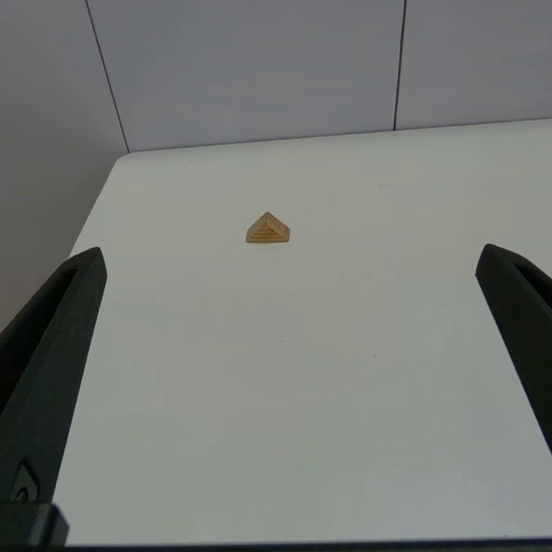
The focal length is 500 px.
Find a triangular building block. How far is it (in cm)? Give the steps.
Pixel: (268, 228)
Edges: (250, 227), (287, 227)
Apparent span = 287 - 250 = 37 px
True span ≈ 4.1 cm
Depth = focal length * true span / apparent span = 500 * 4.1 / 37 = 55.4 cm
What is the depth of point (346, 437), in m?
0.355
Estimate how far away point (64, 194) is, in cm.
80.5
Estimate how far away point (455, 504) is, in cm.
31.4
